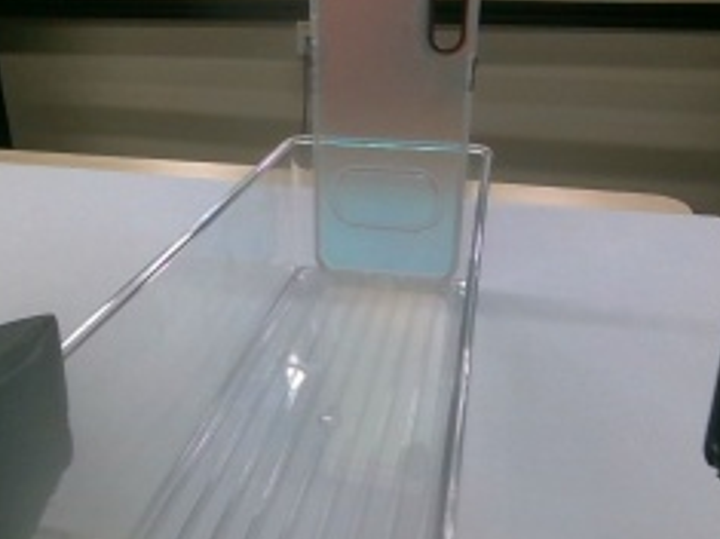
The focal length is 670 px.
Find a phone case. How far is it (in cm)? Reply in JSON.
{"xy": [393, 13], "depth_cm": 29.1}
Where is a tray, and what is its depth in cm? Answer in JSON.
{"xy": [249, 516], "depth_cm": 21.3}
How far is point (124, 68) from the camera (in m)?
1.609
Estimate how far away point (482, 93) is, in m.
1.492
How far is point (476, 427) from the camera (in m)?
0.248
